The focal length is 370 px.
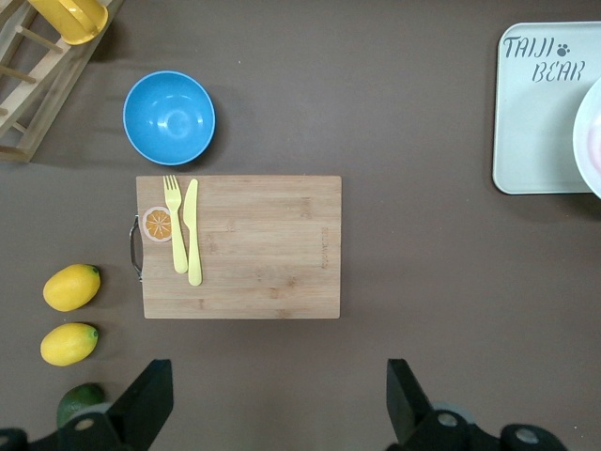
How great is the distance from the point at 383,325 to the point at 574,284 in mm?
335

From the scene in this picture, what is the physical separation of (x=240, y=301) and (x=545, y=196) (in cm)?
53.6

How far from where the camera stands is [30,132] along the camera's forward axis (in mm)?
556

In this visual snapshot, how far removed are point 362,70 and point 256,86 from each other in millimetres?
169

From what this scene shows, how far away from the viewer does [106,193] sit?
23.17 inches

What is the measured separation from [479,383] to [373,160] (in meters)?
0.438

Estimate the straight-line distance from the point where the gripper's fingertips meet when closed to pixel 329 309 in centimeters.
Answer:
45.3

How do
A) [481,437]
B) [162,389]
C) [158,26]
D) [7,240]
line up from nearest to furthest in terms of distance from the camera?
1. [481,437]
2. [162,389]
3. [158,26]
4. [7,240]

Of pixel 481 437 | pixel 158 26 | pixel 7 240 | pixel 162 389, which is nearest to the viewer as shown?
pixel 481 437

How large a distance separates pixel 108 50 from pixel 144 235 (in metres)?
0.293

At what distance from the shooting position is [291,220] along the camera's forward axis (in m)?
0.589

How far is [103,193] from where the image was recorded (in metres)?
0.589

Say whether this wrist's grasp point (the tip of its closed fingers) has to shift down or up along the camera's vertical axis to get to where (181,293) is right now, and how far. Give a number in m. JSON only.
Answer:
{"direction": "down", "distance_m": 0.044}

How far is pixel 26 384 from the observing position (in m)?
0.629

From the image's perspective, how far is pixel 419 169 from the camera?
59.3 centimetres

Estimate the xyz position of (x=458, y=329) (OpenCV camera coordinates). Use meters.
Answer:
(0.269, 0.173, 0.628)

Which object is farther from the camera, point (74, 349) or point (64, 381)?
point (64, 381)

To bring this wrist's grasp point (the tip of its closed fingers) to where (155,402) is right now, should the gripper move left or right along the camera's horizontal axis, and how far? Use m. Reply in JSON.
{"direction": "left", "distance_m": 0.045}

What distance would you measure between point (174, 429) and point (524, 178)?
2.436ft

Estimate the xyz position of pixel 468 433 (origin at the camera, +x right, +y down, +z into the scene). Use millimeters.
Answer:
(45, 56, 99)

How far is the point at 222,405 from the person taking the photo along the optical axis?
64.0 centimetres

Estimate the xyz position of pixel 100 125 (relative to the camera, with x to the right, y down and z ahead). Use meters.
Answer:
(-0.324, -0.166, 0.575)

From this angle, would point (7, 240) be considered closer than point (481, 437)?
No

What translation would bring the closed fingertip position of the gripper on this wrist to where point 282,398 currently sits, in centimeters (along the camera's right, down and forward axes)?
(-2.7, 23.6, 47.5)

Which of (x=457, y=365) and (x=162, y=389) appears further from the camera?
(x=457, y=365)

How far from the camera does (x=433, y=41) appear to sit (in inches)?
22.34

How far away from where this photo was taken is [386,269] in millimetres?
613
